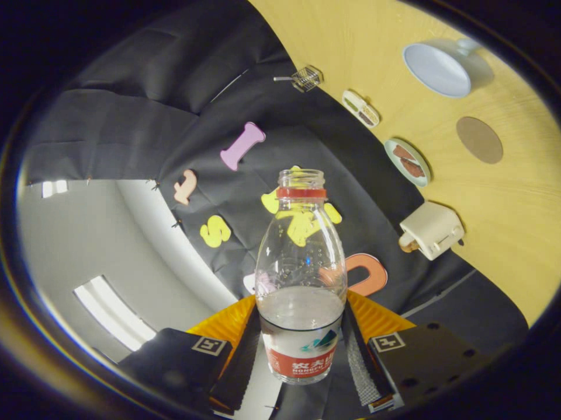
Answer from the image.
What's the distance to the point at (295,207) from the camera position?
10.2 centimeters

Can you tell how far the point at (417,198) is from the camera?
63.0 centimeters

What's the straight distance from the point at (168,297) over to the point at (295,207)?
170.2 centimeters

